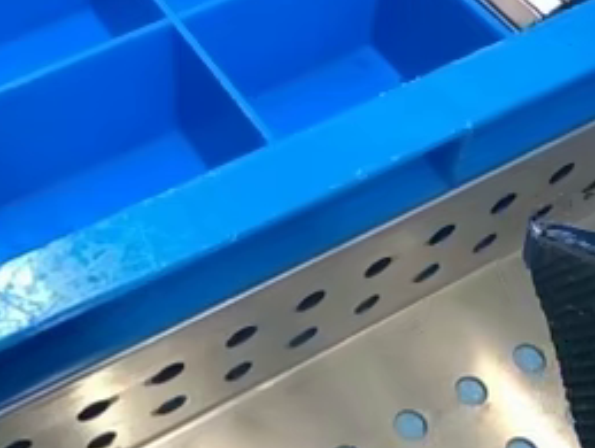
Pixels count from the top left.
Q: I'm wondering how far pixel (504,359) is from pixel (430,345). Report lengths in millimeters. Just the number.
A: 15
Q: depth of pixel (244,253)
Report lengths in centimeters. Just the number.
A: 15.7
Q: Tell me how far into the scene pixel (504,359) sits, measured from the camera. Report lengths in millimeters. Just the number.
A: 210
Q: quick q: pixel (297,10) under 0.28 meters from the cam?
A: Yes
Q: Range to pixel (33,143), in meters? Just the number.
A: 0.192
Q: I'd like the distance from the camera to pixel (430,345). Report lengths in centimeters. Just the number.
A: 21.0
